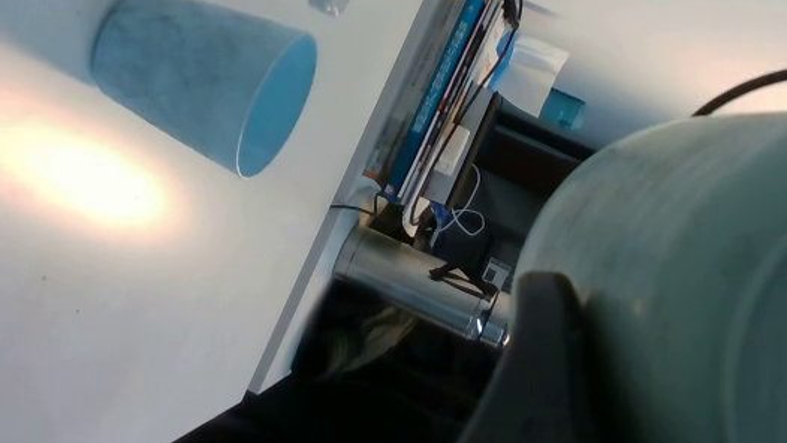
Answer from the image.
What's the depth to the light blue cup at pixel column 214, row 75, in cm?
The light blue cup at pixel column 214, row 75 sits about 29.9 centimetres away.
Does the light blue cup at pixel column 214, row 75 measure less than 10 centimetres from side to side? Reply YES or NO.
YES.
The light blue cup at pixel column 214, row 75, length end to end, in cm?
around 7.4 centimetres
